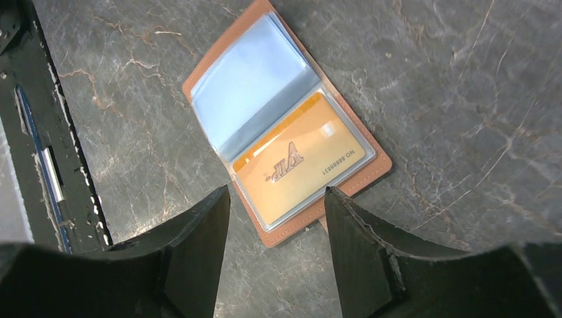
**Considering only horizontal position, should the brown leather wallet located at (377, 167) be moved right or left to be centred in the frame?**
left

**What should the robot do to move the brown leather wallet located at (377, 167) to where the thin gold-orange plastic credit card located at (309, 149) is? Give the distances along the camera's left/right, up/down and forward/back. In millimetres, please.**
41mm left / 12mm up / 14mm forward

